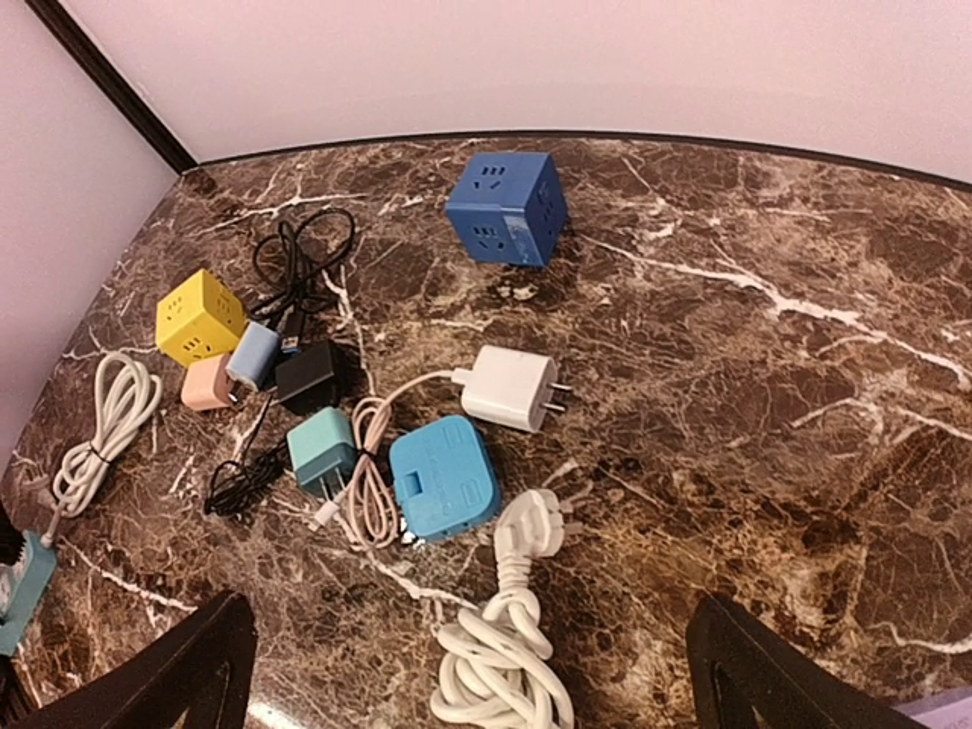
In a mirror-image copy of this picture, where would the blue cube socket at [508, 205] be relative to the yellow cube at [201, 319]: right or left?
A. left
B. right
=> A
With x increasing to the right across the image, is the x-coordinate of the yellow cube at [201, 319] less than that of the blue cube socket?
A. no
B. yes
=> B
